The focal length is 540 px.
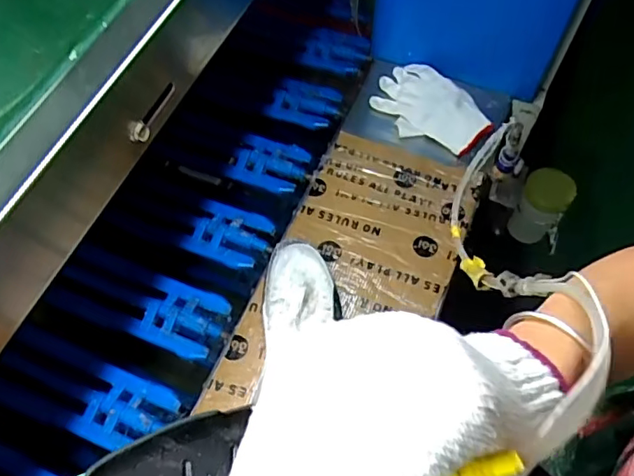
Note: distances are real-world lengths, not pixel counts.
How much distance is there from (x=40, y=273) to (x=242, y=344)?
308 mm

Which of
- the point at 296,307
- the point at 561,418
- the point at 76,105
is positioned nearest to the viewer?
the point at 561,418

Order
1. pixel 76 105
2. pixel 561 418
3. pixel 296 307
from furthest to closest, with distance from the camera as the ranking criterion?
pixel 296 307, pixel 76 105, pixel 561 418

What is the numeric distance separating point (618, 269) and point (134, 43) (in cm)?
37.8

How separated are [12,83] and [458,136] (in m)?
0.627

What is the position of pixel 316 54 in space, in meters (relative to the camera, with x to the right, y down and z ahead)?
(-0.001, -0.346, 1.019)

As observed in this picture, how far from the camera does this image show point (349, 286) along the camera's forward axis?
72.9cm

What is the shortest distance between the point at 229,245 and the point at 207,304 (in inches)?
3.75

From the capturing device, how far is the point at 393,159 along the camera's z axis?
32.84 inches

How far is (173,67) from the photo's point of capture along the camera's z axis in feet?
3.086

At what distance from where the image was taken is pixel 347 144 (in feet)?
2.776

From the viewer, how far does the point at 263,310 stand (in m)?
0.681

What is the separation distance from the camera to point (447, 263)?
0.738m

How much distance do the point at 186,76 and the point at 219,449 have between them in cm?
81.5

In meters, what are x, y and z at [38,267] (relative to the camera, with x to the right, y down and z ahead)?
(-0.387, 0.041, 0.748)

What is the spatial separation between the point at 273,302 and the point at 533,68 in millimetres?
810

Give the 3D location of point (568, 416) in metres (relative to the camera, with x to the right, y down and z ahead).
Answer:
(0.092, 0.065, 0.196)

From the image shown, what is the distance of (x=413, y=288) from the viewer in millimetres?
724

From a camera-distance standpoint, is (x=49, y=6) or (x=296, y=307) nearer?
(x=49, y=6)

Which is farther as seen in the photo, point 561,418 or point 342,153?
point 342,153

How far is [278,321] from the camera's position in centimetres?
66.7

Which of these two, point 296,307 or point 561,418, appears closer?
point 561,418

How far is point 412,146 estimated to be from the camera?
84.8 centimetres
